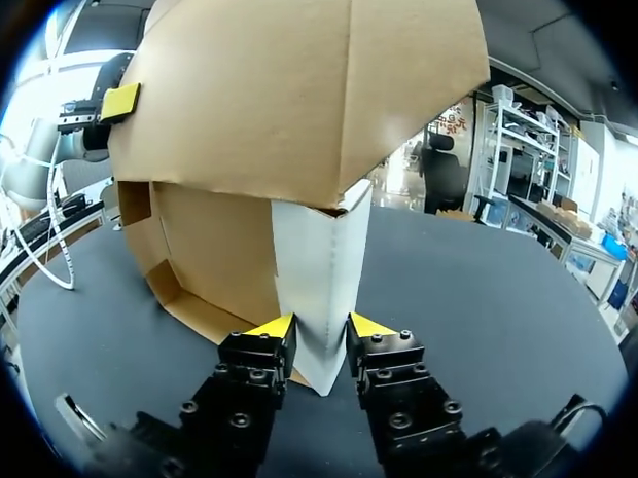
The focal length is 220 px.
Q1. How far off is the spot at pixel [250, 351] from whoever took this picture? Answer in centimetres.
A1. Depth: 7.2 cm.

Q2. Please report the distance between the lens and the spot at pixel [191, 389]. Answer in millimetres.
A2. The camera is 113 mm from the spot at pixel [191, 389].

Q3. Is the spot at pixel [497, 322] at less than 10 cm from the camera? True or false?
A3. false

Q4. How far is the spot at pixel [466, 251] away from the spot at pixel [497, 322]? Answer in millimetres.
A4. Roughly 176 mm.

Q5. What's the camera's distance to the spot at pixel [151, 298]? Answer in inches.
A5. That's 7.6 in.

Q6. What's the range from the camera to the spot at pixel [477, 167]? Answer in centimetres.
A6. About 236.0 cm.

